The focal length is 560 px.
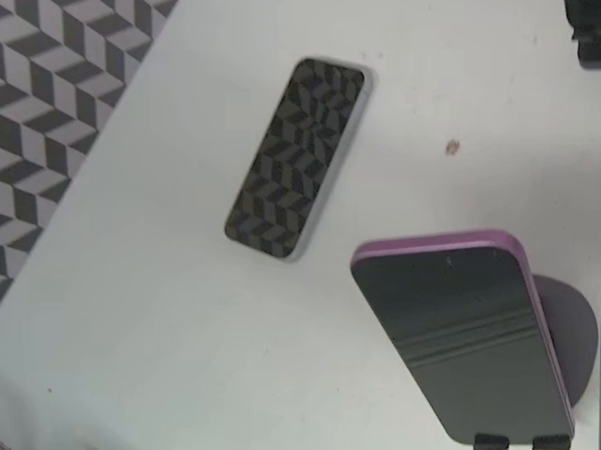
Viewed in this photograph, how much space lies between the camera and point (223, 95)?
1.766 feet

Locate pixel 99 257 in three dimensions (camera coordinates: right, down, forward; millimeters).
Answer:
(-153, 26, 561)

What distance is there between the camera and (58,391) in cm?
53.8

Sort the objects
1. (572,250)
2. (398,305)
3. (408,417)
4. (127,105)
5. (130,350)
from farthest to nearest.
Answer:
(127,105)
(130,350)
(408,417)
(572,250)
(398,305)

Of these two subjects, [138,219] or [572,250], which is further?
[138,219]

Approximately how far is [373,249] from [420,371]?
7.6cm

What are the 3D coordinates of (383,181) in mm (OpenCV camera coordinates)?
(61, -29, 415)

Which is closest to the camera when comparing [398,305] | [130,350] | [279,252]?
[398,305]

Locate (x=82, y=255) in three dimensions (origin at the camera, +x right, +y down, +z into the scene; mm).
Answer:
(-169, 25, 574)

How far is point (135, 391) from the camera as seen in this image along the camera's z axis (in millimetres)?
492

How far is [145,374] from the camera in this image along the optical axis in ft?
1.613

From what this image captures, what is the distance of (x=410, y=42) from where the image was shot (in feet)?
1.442

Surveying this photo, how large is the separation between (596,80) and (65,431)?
18.49 inches

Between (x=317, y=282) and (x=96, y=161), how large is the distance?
26.9 cm

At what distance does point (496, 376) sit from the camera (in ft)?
0.808

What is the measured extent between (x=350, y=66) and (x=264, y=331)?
7.94 inches

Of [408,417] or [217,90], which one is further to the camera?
[217,90]

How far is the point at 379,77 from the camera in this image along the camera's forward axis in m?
0.446

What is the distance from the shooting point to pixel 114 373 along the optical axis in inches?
20.10

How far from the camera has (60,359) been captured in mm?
549

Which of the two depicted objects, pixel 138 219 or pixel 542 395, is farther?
pixel 138 219

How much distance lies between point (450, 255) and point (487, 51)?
0.814ft

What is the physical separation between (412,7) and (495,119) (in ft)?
0.423
